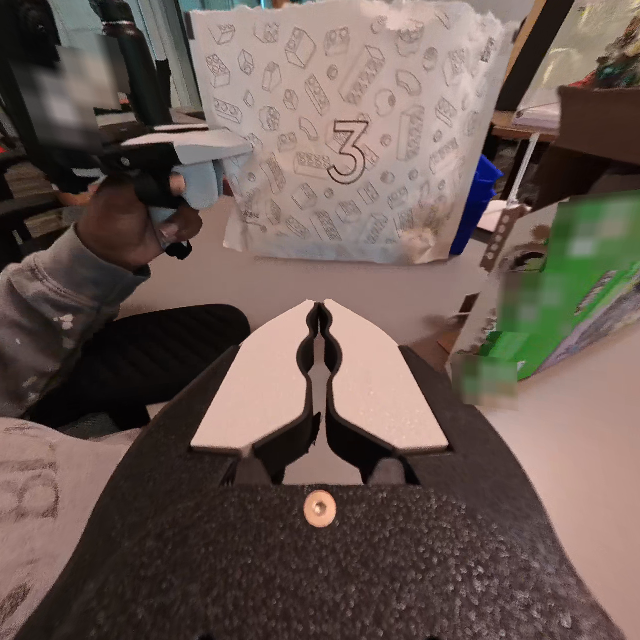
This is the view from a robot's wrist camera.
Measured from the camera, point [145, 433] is 6.7 centimetres away.
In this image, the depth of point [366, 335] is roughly 10.1 centimetres.
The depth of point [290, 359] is 9.0 centimetres.
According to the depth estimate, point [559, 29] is 40.4 centimetres from the camera.
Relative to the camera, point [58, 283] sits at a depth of 25.0 centimetres.
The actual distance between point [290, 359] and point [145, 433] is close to 4.3 centimetres.
